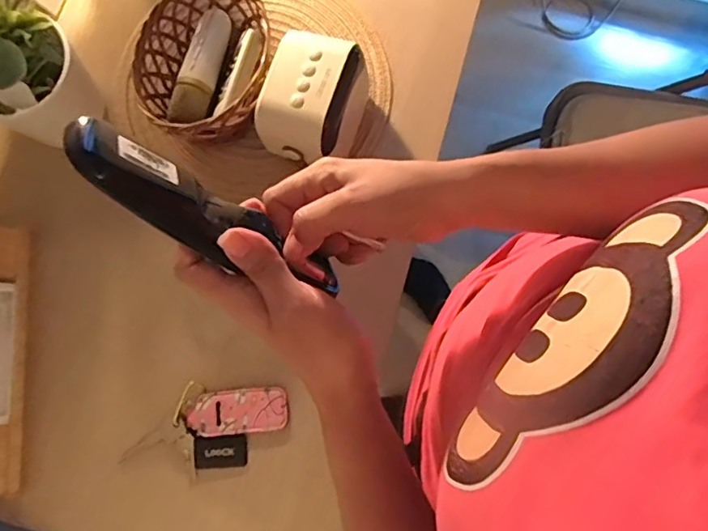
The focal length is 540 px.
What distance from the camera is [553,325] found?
0.256m

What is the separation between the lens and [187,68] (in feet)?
1.691

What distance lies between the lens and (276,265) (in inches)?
11.36

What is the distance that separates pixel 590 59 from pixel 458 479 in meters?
1.336

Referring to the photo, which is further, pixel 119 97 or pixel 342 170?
pixel 119 97

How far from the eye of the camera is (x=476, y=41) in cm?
130.6

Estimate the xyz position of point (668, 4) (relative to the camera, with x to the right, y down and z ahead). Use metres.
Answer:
(0.732, -0.608, 1.261)

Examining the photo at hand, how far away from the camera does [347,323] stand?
29.9 cm

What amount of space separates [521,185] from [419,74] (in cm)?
36.1

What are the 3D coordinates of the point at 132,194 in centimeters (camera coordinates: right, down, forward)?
(-10.2, -3.3, 25.0)

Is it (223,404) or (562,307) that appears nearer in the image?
(562,307)

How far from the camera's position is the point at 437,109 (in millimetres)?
615

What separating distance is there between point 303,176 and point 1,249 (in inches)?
14.77

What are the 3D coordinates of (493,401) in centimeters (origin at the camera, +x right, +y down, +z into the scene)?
(6.5, 6.3, 25.1)

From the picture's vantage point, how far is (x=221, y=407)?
20.29 inches

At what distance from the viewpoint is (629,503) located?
7.26 inches

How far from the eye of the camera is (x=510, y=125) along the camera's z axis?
51.31 inches

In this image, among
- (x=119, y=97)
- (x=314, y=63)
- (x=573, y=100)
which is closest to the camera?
(x=314, y=63)

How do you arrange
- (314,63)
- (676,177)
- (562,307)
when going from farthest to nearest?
(314,63)
(676,177)
(562,307)

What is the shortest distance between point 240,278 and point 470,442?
0.147 m

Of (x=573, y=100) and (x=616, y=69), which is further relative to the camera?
(x=616, y=69)

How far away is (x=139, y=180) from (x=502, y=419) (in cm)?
19.6

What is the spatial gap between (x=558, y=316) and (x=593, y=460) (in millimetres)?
76
